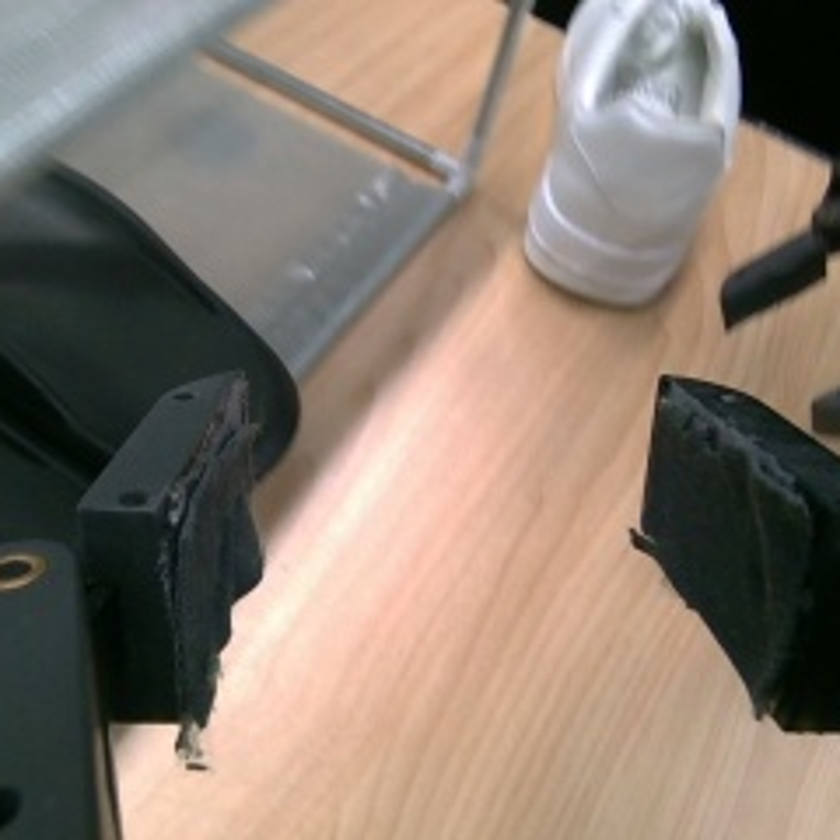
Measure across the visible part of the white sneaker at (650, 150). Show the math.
Physical span ≈ 7.6 cm
Edge pixels: (557, 130), (725, 166)
Apparent span = √((725 - 557)² + (166 - 130)²) = 172 px
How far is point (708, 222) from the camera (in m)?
0.45
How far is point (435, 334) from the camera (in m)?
0.38
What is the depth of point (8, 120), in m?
0.15
